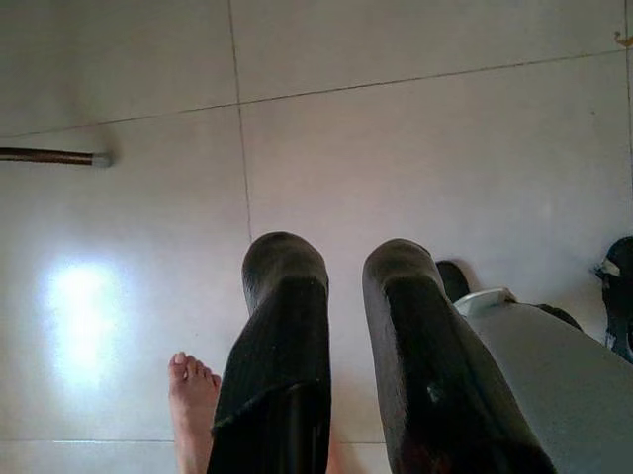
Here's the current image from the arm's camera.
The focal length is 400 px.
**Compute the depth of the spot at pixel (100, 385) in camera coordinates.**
75.6 cm.

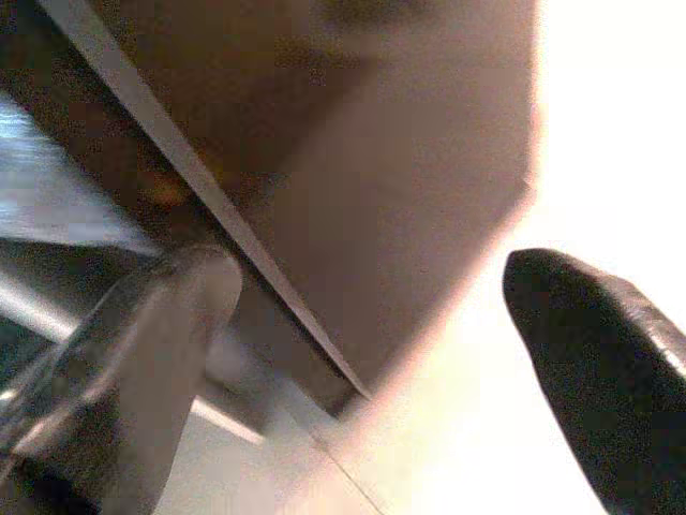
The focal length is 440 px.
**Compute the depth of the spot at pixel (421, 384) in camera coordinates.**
79.5 cm.

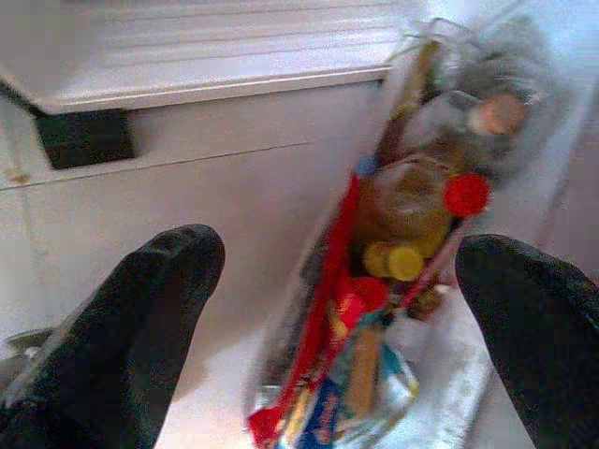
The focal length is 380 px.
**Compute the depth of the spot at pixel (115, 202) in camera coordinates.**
52.9 cm.

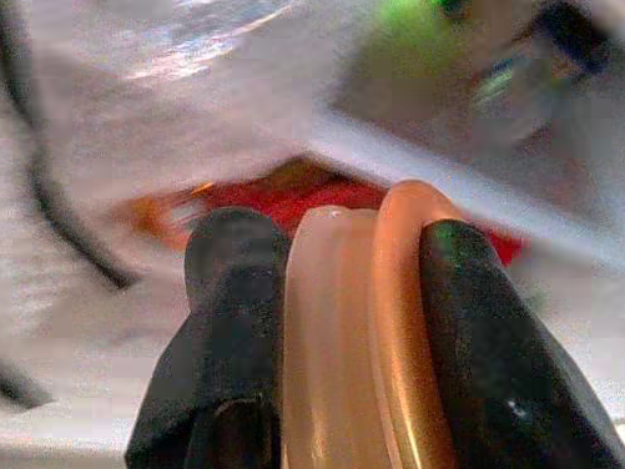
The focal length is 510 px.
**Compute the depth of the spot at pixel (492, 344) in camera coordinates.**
6.1 cm.

